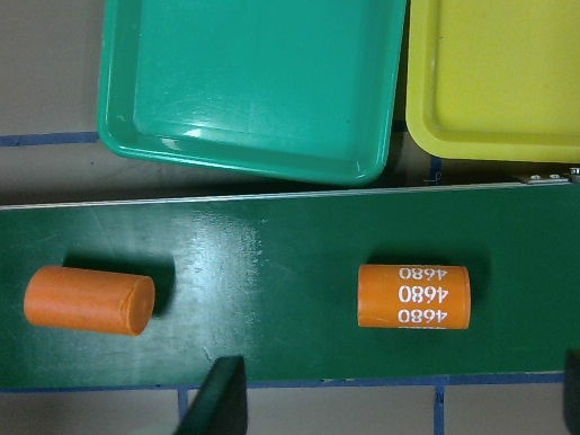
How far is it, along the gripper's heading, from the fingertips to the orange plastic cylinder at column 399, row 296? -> 21.8 cm
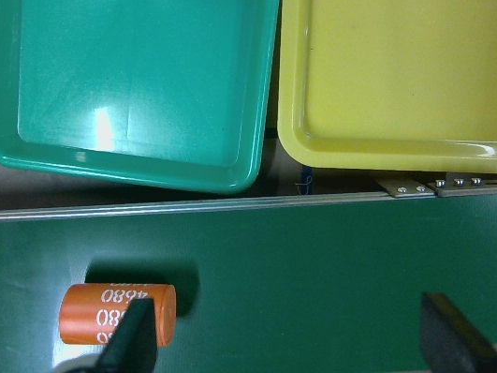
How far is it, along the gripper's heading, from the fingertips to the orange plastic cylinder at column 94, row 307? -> 16.0 cm
